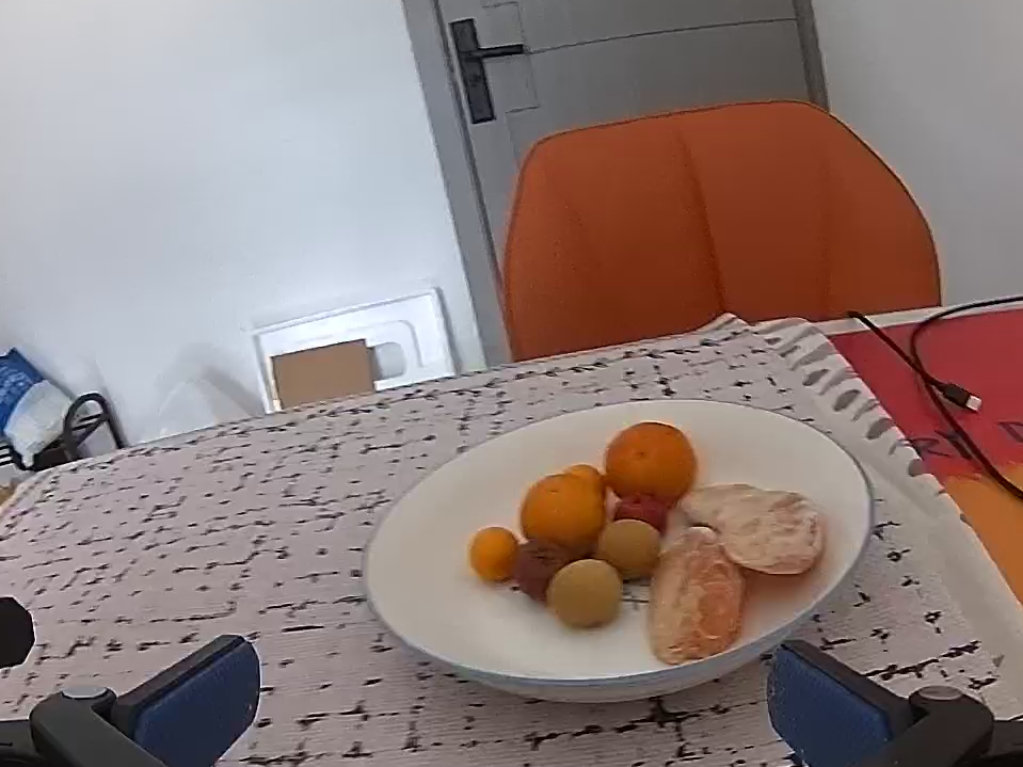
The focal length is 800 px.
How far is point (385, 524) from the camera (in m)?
0.350
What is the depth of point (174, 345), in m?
1.882
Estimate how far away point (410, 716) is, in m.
0.289
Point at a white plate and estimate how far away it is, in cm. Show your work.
Pixel: (460, 622)
Edge pixels: (367, 590), (871, 515)
Span in pixels = √((871 - 367)² + (590 - 515)²) = 510 px
Physical span ≈ 19.6 cm
Distance from the camera = focal length · physical span / span in pixels = 800 · 19.6 / 510 = 30.7 cm
